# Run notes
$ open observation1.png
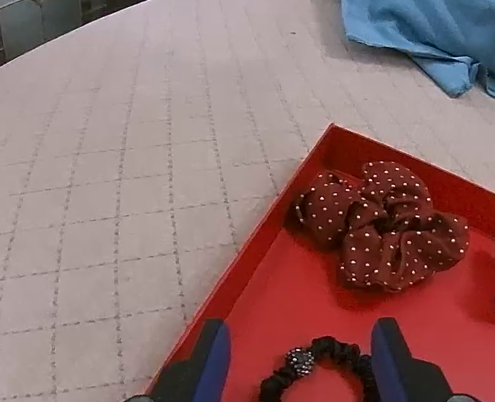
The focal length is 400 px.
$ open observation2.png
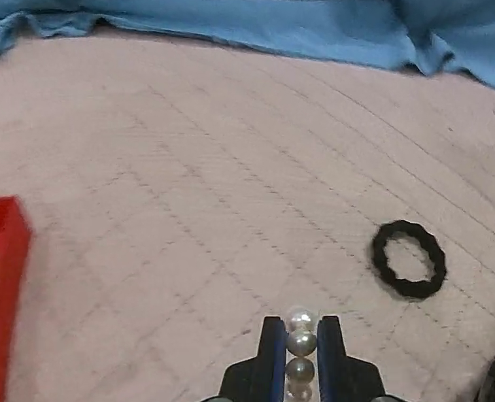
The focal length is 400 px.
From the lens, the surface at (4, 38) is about 15.6 in away.
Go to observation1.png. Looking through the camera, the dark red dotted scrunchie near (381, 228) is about 8.6 in away.
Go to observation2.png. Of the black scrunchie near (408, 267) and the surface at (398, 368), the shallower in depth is the surface at (398, 368).
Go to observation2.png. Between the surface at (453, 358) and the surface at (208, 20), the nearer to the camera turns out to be the surface at (453, 358).
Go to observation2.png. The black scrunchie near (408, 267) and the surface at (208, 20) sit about 13.7 in from each other.
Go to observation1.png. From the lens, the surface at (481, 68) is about 17.9 in away.
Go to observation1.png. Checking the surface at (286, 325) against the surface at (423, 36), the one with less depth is the surface at (286, 325).
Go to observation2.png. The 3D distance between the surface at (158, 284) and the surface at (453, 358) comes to 7.2 in.
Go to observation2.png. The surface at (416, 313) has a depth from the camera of 8.9 in.
